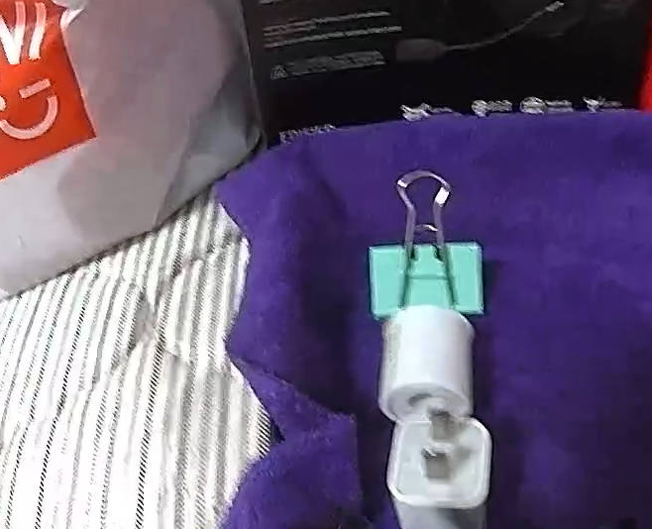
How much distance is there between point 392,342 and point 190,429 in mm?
86

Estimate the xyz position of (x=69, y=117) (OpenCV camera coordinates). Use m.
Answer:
(-0.106, -0.062, 0.228)

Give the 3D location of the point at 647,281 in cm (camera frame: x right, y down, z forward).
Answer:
(13.1, 0.4, 22.5)

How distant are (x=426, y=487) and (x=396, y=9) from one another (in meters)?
0.220

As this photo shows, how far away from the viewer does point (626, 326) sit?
21.1 cm

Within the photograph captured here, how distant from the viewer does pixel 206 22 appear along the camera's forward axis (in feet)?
0.898

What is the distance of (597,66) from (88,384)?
0.292m

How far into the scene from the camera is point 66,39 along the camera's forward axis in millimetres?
199

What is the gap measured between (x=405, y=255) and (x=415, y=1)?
0.131 meters

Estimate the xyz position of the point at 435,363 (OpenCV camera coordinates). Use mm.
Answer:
(34, 30, 184)

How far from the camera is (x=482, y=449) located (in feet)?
0.516

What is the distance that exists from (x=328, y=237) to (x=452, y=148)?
72mm

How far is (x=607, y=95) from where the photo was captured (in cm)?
30.2

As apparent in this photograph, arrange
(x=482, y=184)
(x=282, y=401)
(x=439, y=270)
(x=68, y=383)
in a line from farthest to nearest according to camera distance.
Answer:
(x=482, y=184)
(x=68, y=383)
(x=439, y=270)
(x=282, y=401)

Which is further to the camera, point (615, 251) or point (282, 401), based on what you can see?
point (615, 251)

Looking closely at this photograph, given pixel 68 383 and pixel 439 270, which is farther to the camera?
pixel 68 383

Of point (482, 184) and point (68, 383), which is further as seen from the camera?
point (482, 184)

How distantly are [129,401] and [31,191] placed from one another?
102 mm

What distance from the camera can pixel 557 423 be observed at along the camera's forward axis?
0.187 metres

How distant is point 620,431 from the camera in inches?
7.09

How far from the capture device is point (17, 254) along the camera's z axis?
27.7 centimetres

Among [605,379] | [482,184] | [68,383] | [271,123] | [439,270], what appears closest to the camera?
[605,379]

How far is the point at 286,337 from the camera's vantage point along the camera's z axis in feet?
0.637
